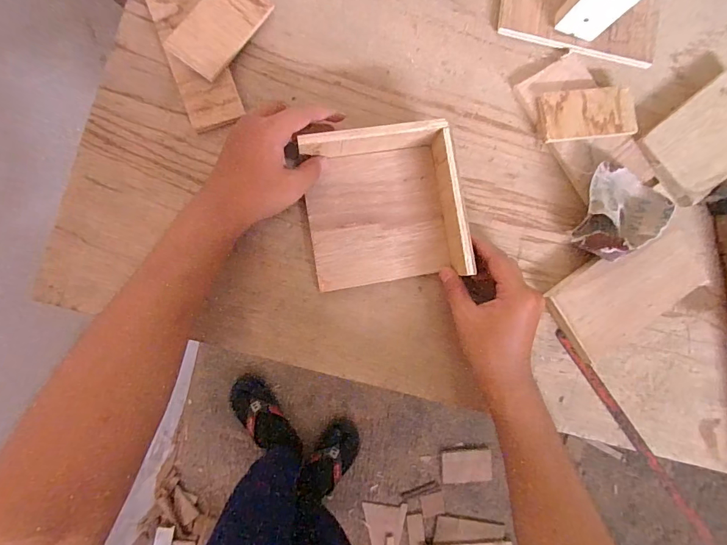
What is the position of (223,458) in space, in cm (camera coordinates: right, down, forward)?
(-36.7, 48.8, 106.3)

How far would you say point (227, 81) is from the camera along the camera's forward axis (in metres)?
0.374

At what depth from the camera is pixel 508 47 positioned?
0.423 m

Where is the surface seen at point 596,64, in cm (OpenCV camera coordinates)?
(24.6, -22.0, 43.0)

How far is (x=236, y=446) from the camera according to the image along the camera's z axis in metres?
1.073

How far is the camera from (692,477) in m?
1.229

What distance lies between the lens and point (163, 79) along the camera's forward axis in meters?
0.374

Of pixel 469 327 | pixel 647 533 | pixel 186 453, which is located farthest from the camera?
pixel 647 533

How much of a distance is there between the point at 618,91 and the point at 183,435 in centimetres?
113.0

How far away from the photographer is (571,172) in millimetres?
421

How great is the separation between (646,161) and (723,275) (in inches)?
5.85

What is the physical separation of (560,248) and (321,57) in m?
0.309

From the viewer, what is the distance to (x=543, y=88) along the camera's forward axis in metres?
0.419

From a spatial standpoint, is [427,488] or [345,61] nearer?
[345,61]

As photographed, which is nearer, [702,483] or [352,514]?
[352,514]

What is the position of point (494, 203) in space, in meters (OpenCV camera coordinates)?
(0.135, -0.070, 0.416)

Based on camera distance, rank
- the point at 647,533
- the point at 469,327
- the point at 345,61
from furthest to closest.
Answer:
1. the point at 647,533
2. the point at 345,61
3. the point at 469,327

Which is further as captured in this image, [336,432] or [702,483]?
[702,483]

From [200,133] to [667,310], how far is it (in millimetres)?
503

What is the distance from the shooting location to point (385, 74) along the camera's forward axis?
1.342 feet

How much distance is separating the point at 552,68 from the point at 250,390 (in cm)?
97.8

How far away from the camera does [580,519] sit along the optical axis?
1.025 ft

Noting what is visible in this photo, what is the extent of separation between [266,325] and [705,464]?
0.483 metres
